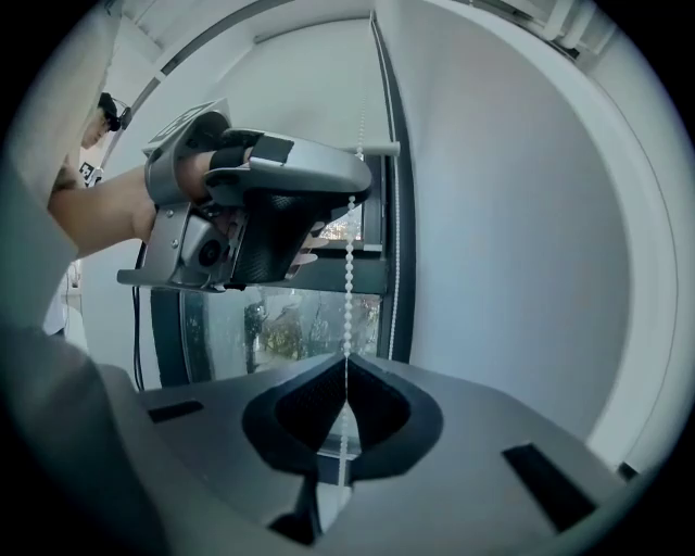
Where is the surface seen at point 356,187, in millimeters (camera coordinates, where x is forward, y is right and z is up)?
(112, 5, 65)

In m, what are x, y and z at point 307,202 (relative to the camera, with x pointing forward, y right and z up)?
(0.118, -0.032, 0.056)

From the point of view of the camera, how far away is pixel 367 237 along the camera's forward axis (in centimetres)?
27.9

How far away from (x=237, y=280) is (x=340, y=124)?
327 mm

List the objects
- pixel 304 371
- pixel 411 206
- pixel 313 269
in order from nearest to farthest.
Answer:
pixel 304 371
pixel 411 206
pixel 313 269

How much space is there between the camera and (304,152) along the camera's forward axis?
0.332 feet

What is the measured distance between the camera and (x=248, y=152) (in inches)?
3.83

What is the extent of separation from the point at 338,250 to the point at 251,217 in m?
0.180

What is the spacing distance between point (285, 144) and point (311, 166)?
0.093 feet

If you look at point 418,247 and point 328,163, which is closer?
point 328,163

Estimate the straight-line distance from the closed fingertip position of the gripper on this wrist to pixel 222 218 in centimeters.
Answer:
14.3

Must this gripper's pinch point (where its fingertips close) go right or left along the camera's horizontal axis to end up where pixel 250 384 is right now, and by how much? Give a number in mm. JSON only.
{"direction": "left", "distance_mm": 27}

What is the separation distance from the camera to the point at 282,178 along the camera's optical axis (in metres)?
0.102

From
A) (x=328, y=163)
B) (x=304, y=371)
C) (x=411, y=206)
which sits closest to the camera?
(x=304, y=371)

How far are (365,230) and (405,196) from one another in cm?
8.8

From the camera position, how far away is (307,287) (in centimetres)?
30.5

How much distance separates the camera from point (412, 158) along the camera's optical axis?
0.237 m

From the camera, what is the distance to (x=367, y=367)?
0.223 ft

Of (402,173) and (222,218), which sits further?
(402,173)

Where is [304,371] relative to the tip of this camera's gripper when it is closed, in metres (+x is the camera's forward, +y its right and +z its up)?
(-0.044, -0.012, 0.013)

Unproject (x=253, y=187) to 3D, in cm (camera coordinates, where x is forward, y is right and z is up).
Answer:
(10.5, -7.2, 6.7)

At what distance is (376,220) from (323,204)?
0.179 m

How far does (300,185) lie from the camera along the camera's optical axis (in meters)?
0.106

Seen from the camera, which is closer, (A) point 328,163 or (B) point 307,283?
(A) point 328,163

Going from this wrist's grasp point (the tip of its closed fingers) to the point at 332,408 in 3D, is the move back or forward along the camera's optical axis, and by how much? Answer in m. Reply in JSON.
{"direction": "back", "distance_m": 0.039}

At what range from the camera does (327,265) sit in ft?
0.985

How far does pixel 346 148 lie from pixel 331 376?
0.316 meters
